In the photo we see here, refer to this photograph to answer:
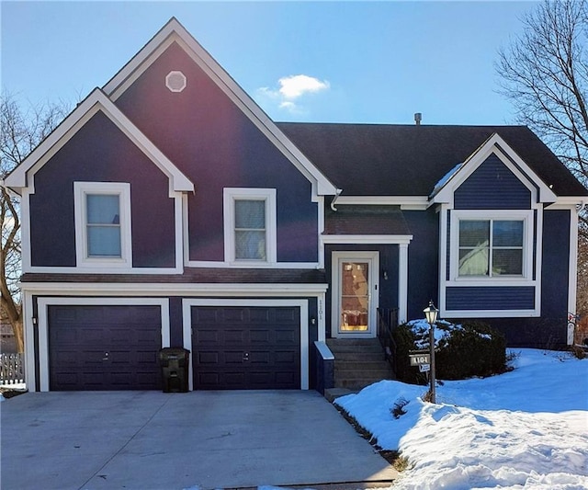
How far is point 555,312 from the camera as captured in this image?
9906 millimetres

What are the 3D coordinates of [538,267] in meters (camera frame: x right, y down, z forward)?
(6.53, 0.59, 9.51)

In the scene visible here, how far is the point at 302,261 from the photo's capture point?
28.6 ft

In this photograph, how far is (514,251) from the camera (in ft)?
31.4

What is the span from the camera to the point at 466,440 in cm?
390

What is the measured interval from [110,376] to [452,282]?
8673mm

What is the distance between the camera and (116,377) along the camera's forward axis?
26.5 ft

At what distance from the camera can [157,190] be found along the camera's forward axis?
813 cm

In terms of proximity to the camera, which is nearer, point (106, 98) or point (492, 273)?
point (106, 98)

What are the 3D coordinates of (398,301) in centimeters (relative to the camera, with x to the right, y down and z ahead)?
(274, 150, 938)

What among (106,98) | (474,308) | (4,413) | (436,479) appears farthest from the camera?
(474,308)

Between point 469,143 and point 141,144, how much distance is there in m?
10.1

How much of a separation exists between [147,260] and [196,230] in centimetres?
130

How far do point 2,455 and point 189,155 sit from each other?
648 cm

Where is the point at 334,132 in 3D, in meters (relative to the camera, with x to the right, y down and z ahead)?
(1.41, -3.87, 12.32)

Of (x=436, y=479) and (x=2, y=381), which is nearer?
(x=436, y=479)

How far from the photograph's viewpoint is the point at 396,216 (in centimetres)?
980

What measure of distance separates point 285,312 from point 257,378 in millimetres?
1647

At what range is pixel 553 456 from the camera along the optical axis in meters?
3.59

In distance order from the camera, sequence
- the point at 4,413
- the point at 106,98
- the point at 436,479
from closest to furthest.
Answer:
the point at 436,479
the point at 4,413
the point at 106,98

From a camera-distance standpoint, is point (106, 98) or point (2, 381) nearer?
point (106, 98)

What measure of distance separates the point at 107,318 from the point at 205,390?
275 cm

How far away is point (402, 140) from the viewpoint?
1203 centimetres
